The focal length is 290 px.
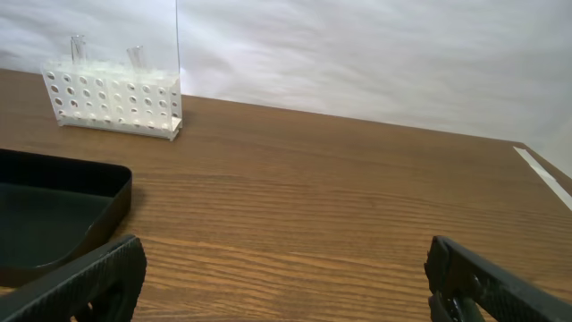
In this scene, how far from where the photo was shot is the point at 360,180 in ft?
1.46

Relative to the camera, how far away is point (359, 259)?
0.32 m

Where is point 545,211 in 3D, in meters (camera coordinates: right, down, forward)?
(0.402, 0.074, 0.448)

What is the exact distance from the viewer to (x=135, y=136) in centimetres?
45.3

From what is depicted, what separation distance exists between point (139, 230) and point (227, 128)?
0.836 ft

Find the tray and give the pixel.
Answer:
(54,215)

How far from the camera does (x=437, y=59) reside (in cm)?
56.4

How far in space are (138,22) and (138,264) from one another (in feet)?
1.91

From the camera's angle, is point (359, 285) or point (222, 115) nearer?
point (359, 285)

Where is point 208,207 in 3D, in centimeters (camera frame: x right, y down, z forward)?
(-9.3, 5.2, 34.8)

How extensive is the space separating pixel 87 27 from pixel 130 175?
1.368 feet

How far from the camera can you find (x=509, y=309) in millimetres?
63

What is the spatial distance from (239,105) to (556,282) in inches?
21.90

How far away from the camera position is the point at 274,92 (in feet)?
2.00

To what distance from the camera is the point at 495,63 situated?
0.56 metres

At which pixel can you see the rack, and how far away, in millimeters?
(113, 99), 425 millimeters

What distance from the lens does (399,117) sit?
2.088ft

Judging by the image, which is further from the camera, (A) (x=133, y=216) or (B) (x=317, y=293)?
(A) (x=133, y=216)

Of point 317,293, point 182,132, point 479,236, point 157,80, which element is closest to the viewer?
point 317,293
